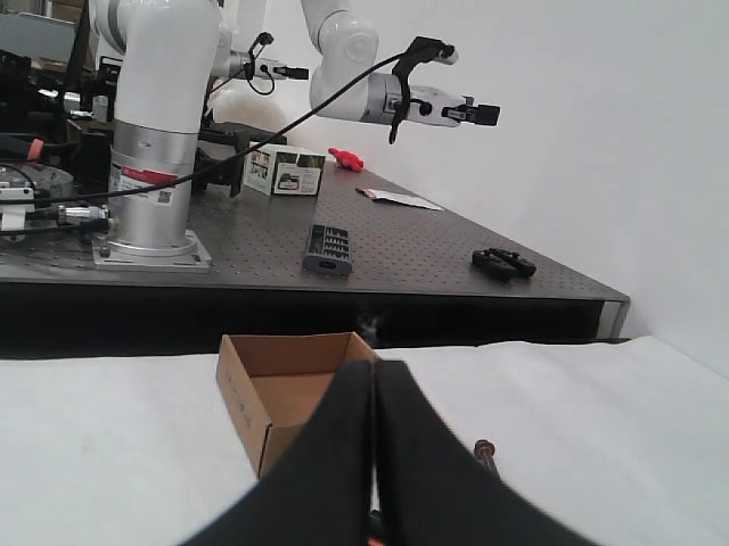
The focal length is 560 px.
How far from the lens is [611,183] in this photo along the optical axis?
1021 mm

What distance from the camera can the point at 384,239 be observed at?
3.361 ft

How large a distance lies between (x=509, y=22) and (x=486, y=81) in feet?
0.432

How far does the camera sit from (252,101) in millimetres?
2000

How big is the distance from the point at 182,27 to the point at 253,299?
31.4cm

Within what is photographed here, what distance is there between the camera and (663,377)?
81.4cm

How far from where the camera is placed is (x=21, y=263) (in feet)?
1.970

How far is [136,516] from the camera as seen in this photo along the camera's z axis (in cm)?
38.5

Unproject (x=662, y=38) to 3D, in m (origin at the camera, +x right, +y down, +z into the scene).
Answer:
(0.486, -0.345, 0.929)

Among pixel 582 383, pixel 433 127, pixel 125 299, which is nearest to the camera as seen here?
pixel 125 299

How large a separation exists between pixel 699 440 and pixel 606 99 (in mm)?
620

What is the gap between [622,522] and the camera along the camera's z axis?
1.584ft

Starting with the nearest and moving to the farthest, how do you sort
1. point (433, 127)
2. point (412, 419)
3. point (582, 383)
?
point (412, 419) < point (582, 383) < point (433, 127)

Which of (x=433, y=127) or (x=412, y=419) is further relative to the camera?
(x=433, y=127)

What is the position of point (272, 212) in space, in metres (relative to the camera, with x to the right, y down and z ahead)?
(-0.172, -0.068, 1.043)

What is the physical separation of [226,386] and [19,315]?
0.229 metres

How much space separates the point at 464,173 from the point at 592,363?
0.680m

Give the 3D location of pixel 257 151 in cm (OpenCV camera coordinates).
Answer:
(-22.6, -20.4, 118.4)

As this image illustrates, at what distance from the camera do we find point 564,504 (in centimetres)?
49.1

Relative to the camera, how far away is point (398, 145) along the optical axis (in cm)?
165.1

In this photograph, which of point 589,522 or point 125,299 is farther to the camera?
point 125,299

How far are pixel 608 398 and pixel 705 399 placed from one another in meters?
0.165

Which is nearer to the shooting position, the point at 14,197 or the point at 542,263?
the point at 14,197
